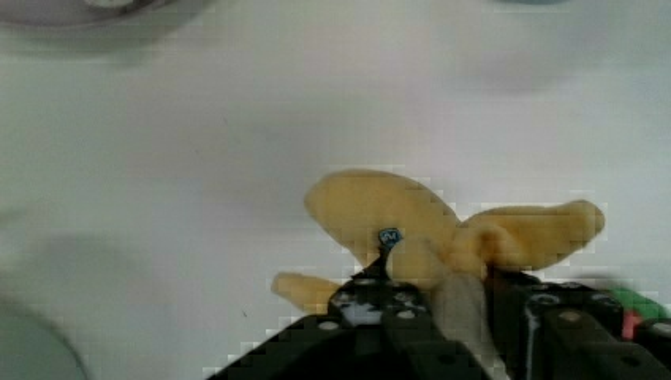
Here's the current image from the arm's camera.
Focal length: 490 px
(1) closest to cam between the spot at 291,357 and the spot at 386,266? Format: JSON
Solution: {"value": "spot at 291,357"}
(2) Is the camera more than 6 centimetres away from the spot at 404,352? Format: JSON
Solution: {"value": true}
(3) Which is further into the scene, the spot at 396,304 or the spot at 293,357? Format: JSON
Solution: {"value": "spot at 396,304"}
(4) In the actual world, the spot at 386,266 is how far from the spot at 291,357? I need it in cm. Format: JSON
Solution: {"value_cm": 7.2}
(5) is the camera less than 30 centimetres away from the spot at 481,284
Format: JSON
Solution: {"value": true}
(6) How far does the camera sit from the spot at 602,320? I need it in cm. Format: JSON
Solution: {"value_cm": 11.5}
